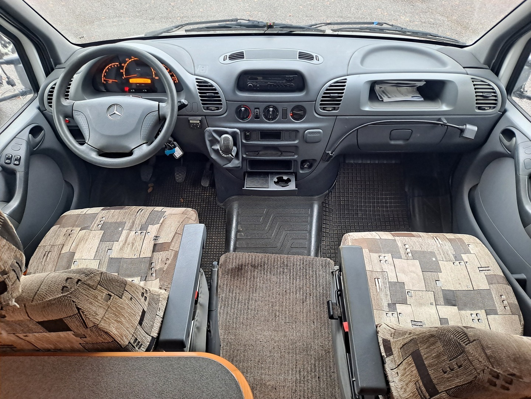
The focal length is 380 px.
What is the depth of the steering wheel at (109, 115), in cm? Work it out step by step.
Endpoints: (52, 104), (178, 104)
Real size ≈ 40.1 cm
Apparent size = 178 − 52 = 126 px
Distance from the camera = focal length × real size ÷ apparent size = 380 × 40.1 ÷ 126 = 120.9 cm
